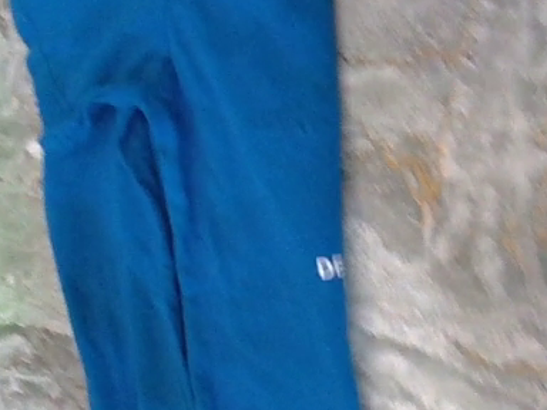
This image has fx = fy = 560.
How far off is the spot at (44, 209) from the royal-blue t-shirt located at (202, 268)? Round it. Reply in plain English.
distance from the royal-blue t-shirt located at (202, 268) to the spot at (44, 209) is roughly 17 cm
I need the depth offset of the royal-blue t-shirt located at (202, 268) relative to the spot at (490, 407), please. Round it. Reply in plain English.
Relative to the camera, the royal-blue t-shirt located at (202, 268) is deeper than the spot at (490, 407) by 9 cm.
closer to camera: the spot at (44, 209) or the spot at (187, 330)? Reply in plain English.
Between the spot at (44, 209) and the spot at (187, 330), the one that comes first in depth is the spot at (187, 330).
In this picture, how far from the camera is the spot at (187, 316)? Round it. Reply in plain English.
From the viewpoint of this photo, the spot at (187, 316) is 31 cm away.
Report the depth difference of the spot at (127, 10) with respect to the spot at (237, 200). Round it. Reply in plain English.
Subtracting the depth of the spot at (237, 200) from that of the spot at (127, 10) gives 4 cm.
Depth of the spot at (231, 12) from the viewer? Round it. Reply in plain English.
The estimated depth of the spot at (231, 12) from the camera is 27 cm.
